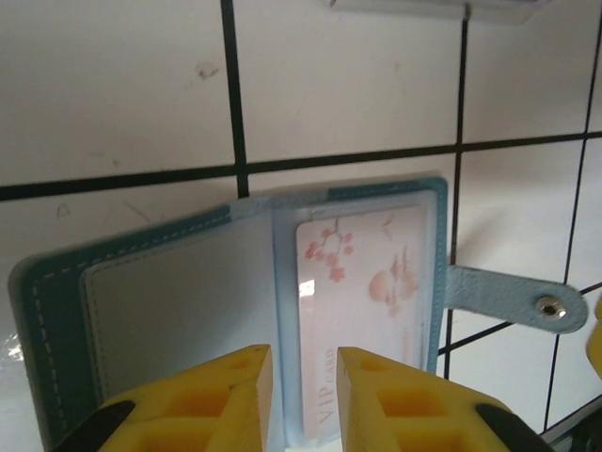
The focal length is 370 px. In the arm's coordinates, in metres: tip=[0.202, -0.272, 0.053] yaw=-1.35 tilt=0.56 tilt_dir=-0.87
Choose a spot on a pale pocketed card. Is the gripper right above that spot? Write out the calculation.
Pale pocketed card: pixel (360, 264)
Going straight down, the gripper lands at: (255, 314)
Error right in the image ≈ 0.041 m
Error up in the image ≈ 0.011 m
Image right, in the arm's axes = (cos(yaw), sin(yaw)) = (cos(-1.35), sin(-1.35)) = (0.219, -0.976)
Image up, in the arm's axes = (-sin(yaw), cos(yaw)) = (0.976, 0.219)
Move = error right · image right + error up · image up = 0.041 · (0.219, -0.976) + 0.011 · (0.976, 0.219) = (0.020, -0.038) m
Target = tip + move = (0.202, -0.272) + (0.020, -0.038) = (0.222, -0.310) m
Length of the move = √(0.020² + (-0.038)²) = 0.043 m
Lined up (within 0.02 m)? 0.043 ≥ 0.02, so no
